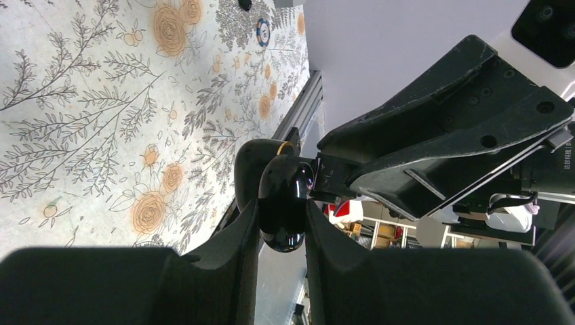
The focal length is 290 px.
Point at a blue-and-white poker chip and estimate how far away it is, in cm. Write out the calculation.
Position in the image: (262, 32)
Edge pixels: (263, 19), (263, 46)
Size in pixels = 46 - 19 = 27 px
Actual size ≈ 3.8 cm
Depth = focal length * actual size / size in pixels = 290 * 3.8 / 27 = 40.8 cm
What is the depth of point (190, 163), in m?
0.32
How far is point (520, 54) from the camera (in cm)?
18.0
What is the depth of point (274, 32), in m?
0.47
